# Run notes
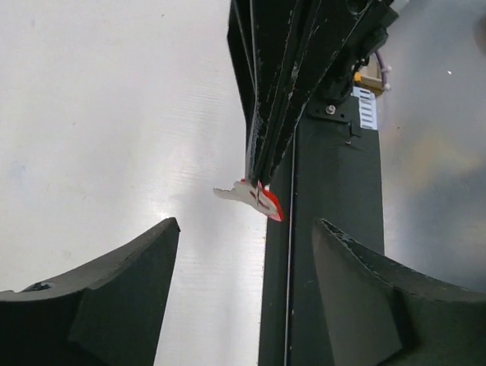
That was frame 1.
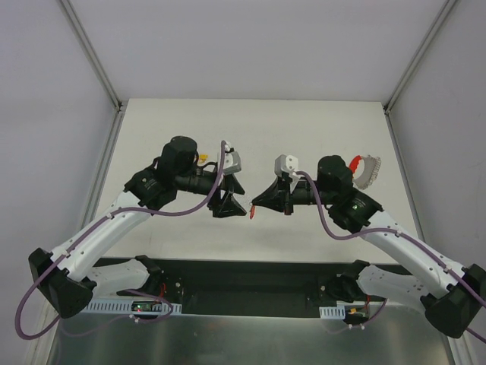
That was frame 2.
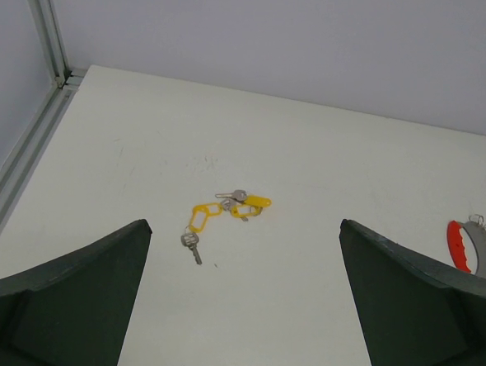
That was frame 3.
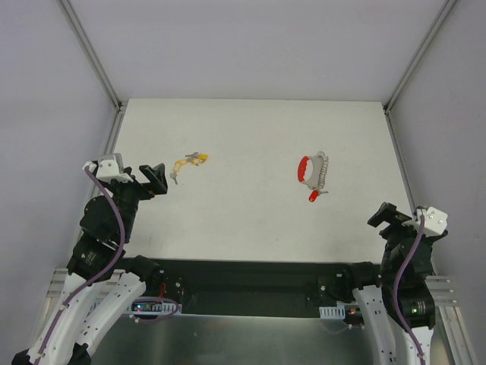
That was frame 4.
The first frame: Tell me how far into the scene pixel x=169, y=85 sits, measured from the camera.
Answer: 45.4 centimeters.
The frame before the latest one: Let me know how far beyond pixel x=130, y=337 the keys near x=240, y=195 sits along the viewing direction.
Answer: 15.8 centimeters.
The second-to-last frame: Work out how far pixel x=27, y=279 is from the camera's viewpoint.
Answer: 8.0 centimeters.
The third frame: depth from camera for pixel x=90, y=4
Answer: 59.2 centimeters.
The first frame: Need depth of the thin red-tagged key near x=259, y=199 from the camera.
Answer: 15.9 centimeters.
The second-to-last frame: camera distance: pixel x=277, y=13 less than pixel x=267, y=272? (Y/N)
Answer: N.
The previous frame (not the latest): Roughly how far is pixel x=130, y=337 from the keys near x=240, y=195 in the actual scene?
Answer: 26.3 centimeters.
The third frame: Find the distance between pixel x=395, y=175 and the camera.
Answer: 66.1 centimeters.
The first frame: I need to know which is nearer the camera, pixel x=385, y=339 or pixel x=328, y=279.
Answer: Pixel x=385, y=339.
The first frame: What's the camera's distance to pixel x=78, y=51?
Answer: 44.3 centimeters.
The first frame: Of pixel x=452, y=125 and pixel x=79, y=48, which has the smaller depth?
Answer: Pixel x=79, y=48.
